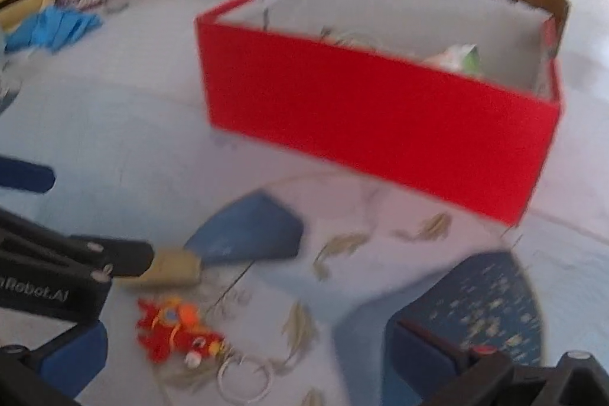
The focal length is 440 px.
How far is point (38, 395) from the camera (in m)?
0.068
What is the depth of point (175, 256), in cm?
27.4
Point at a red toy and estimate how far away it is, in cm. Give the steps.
Pixel: (178, 331)
Opposite edges: (180, 356), (183, 300)
Apparent size = √((183 − 180)² + (356 − 300)²) = 56 px
Actual size ≈ 3.2 cm
Distance = focal length × actual size / apparent size = 440 × 3.2 / 56 = 25.1 cm
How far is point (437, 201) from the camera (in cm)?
31.6
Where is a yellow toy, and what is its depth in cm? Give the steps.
Pixel: (175, 268)
Opposite edges: (161, 247), (161, 288)
Apparent size = 288 − 247 = 41 px
Actual size ≈ 2.6 cm
Distance = focal length × actual size / apparent size = 440 × 2.6 / 41 = 27.9 cm
